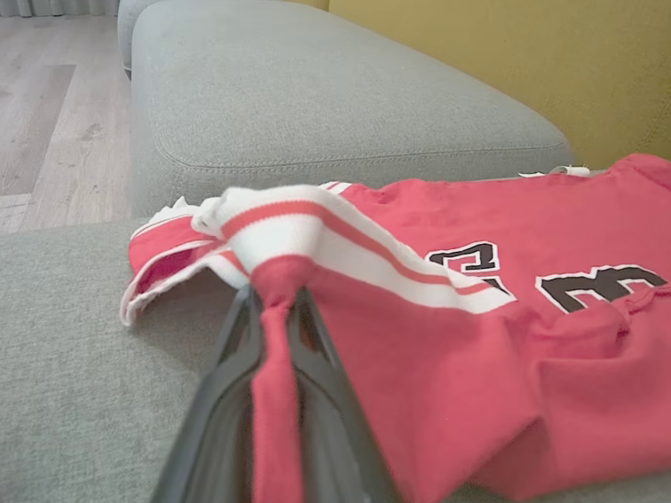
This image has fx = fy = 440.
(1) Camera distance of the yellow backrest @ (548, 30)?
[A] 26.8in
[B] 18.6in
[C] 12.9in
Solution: A
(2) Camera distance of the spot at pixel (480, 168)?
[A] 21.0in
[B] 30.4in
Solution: A
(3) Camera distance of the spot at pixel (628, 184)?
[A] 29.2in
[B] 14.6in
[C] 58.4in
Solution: B
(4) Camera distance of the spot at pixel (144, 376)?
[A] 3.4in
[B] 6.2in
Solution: B
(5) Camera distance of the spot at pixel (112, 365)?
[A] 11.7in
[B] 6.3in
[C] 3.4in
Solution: B
